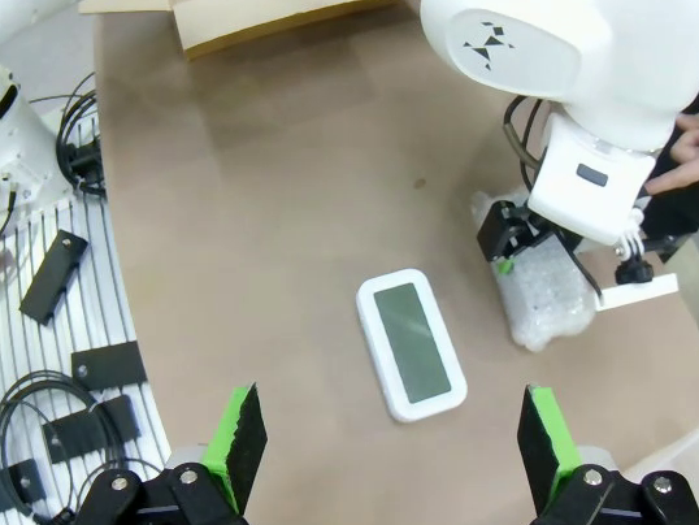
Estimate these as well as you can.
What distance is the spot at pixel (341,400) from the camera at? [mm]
Roughly 442 mm.

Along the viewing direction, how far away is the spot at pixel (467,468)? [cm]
41.3 cm.

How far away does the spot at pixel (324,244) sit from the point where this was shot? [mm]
Its depth is about 508 mm.

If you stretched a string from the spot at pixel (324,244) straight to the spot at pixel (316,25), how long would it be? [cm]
Estimated: 37.8 cm.

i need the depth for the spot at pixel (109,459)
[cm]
About 52.9 cm from the camera.

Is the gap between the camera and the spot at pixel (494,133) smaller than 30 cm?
no

